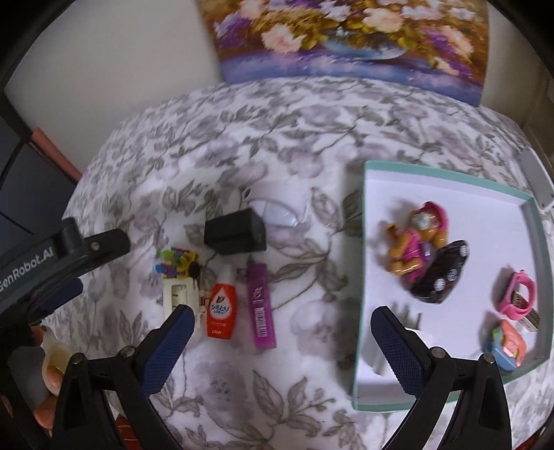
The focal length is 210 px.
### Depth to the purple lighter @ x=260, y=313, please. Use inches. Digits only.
7.1

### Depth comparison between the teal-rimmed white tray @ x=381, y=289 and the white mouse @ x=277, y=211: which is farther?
white mouse

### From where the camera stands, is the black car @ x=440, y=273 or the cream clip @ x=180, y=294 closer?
black car

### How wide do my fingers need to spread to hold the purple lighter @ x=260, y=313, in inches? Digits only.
0.8

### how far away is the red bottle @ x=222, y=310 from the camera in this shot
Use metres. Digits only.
0.181

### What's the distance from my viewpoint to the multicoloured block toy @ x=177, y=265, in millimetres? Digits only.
193

